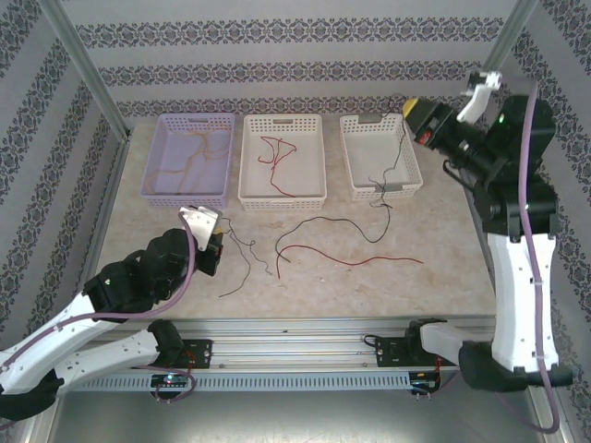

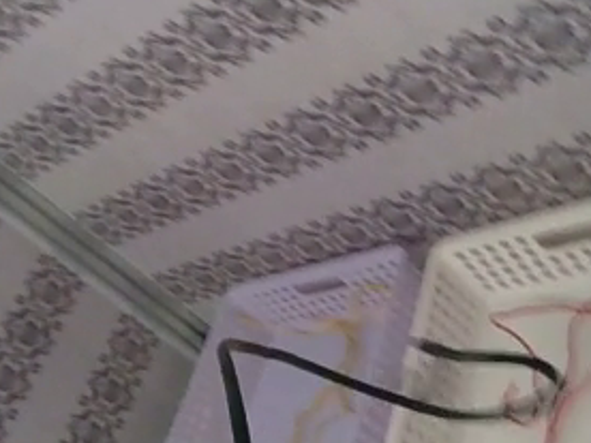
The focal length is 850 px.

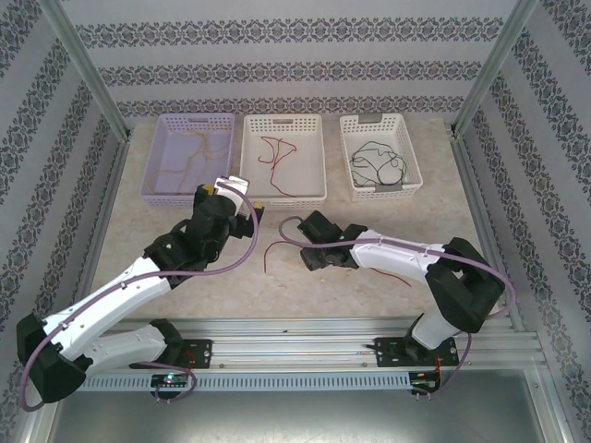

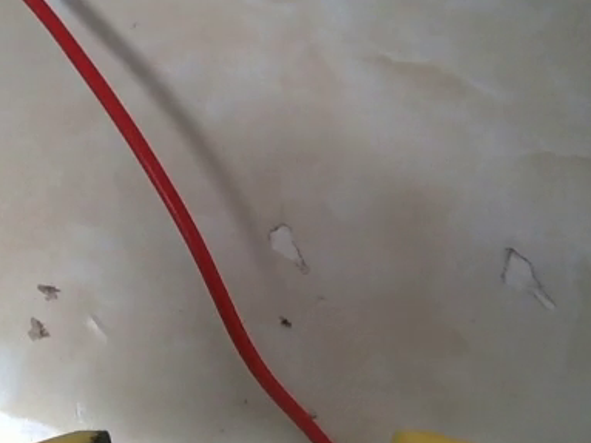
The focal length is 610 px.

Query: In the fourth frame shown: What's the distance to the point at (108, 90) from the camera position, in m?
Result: around 0.126 meters
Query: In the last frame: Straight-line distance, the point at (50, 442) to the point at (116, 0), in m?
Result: around 0.089 meters
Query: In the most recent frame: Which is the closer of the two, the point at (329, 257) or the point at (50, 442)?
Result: the point at (50, 442)
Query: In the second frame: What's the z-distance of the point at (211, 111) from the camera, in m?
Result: around 0.800 meters
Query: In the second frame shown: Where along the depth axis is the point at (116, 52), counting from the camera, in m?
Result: around 0.770 meters
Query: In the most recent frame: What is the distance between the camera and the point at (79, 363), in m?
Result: around 0.125 meters
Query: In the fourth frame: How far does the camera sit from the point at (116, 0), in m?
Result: around 0.126 meters
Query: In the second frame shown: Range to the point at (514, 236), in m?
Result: around 0.717 meters
